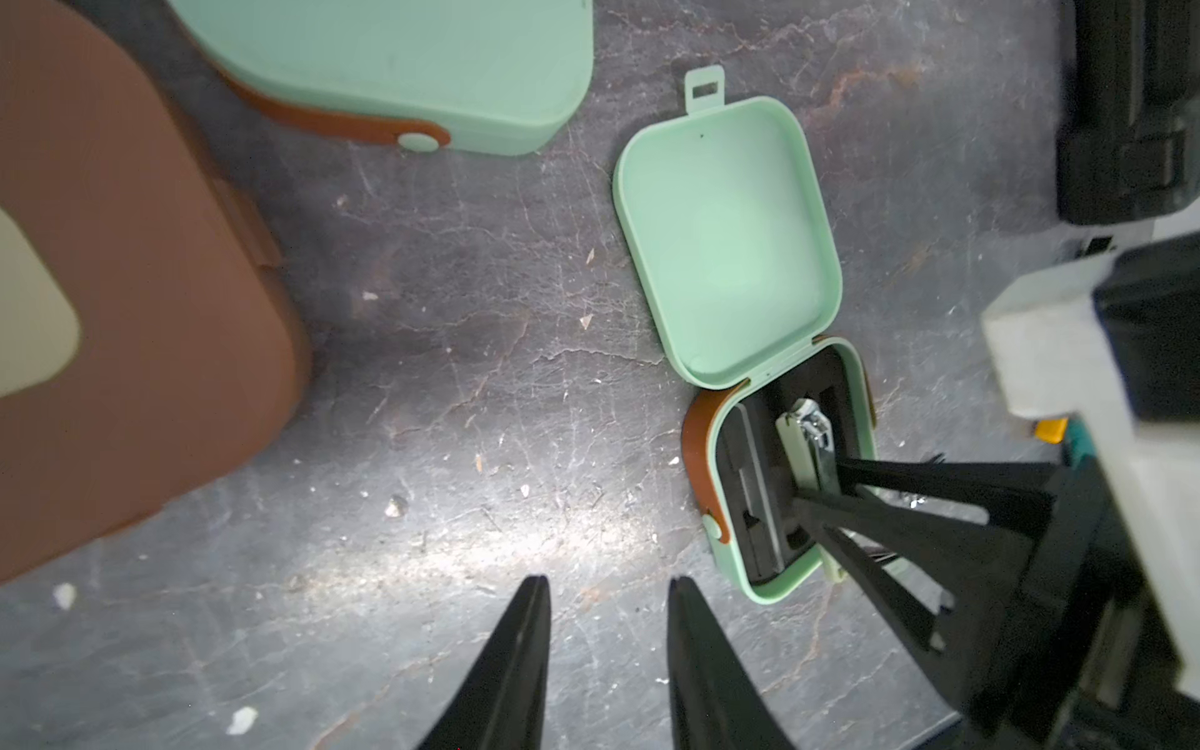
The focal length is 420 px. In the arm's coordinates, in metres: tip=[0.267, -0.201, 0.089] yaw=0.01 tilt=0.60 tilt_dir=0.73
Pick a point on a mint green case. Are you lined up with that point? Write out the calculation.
Mint green case: pixel (477, 66)
Where the gripper would land if lowered vertically: (514, 486)
Error right in the image ≈ -0.016 m
Error up in the image ≈ 0.127 m
Image right, in the arm's axes = (cos(yaw), sin(yaw)) = (cos(0.01), sin(0.01)) = (1.000, 0.010)
Image up, in the arm's axes = (-sin(yaw), cos(yaw)) = (-0.010, 1.000)
Move = error right × image right + error up × image up = -0.016 × (1.000, 0.010) + 0.127 × (-0.010, 1.000) = (-0.017, 0.127) m
Target = tip + move = (0.267, -0.201) + (-0.017, 0.127) = (0.250, -0.074) m
Distance to move = √((-0.017)² + 0.127²) = 0.128 m
Lined up (within 0.02 m)? 0.128 ≥ 0.02, so no
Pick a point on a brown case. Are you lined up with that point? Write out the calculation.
Brown case: pixel (177, 392)
Where the gripper would land if lowered vertically: (514, 486)
Error right in the image ≈ -0.087 m
Error up in the image ≈ 0.045 m
Image right, in the arm's axes = (cos(yaw), sin(yaw)) = (cos(0.01), sin(0.01)) = (1.000, 0.010)
Image up, in the arm's axes = (-sin(yaw), cos(yaw)) = (-0.010, 1.000)
Move = error right × image right + error up × image up = -0.087 × (1.000, 0.010) + 0.045 × (-0.010, 1.000) = (-0.087, 0.044) m
Target = tip + move = (0.267, -0.201) + (-0.087, 0.044) = (0.180, -0.157) m
Distance to move = √((-0.087)² + 0.044²) = 0.097 m
Lined up (within 0.02 m)? 0.097 ≥ 0.02, so no
